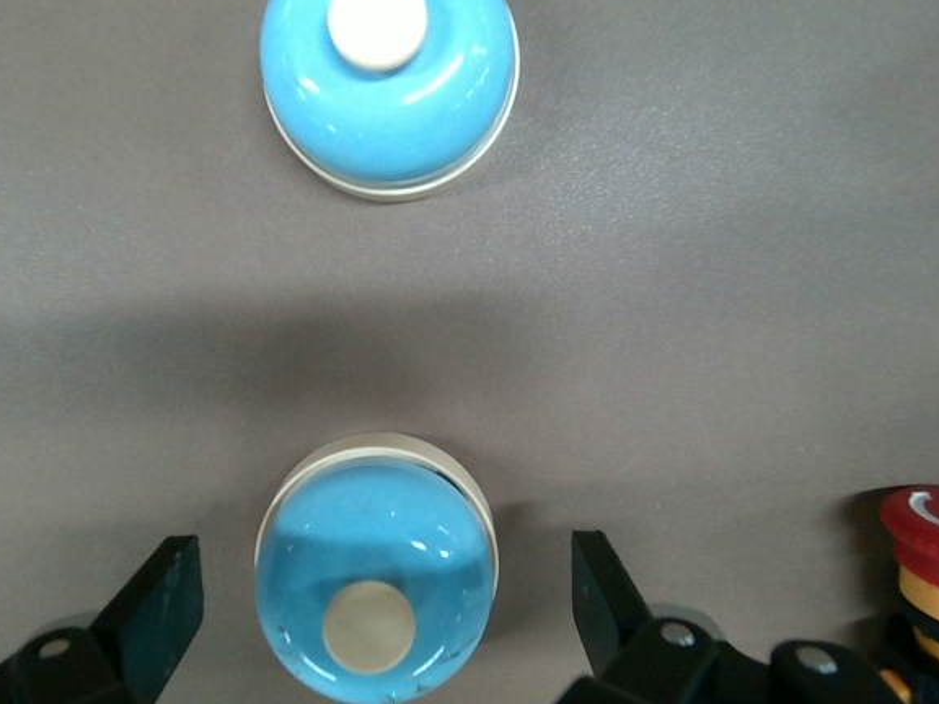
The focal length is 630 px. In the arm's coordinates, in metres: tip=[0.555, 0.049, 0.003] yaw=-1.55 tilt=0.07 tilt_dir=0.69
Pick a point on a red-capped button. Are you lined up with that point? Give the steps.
Red-capped button: at (915, 512)
Where the gripper would land: (385, 545)
Error right in the image ≈ 0.131 m
Error up in the image ≈ 0.011 m
Image right, in the arm's axes = (cos(yaw), sin(yaw)) = (cos(-1.55), sin(-1.55)) = (0.021, -1.000)
Image up, in the arm's axes = (-sin(yaw), cos(yaw)) = (1.000, 0.021)
Move = error right × image right + error up × image up = 0.131 × (0.021, -1.000) + 0.011 × (1.000, 0.021) = (0.014, -0.131) m
New position = tip + move = (0.555, 0.049) + (0.014, -0.131) = (0.569, -0.082) m
Length of the move = √(0.014² + (-0.131)²) = 0.132 m
Lined up (within 0.02 m)? 0.132 ≥ 0.02, so no
